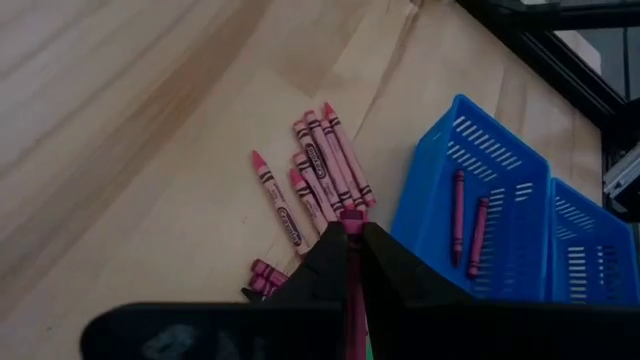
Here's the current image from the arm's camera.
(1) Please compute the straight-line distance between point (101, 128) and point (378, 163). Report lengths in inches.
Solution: 7.8 in.
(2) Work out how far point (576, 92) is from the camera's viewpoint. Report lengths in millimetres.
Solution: 440 mm.
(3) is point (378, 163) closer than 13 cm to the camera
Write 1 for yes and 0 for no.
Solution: 0
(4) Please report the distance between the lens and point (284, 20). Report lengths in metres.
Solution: 0.280 m.
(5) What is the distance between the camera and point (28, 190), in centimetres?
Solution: 17.1 cm.
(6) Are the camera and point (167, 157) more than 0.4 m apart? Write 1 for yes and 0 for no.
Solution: 0
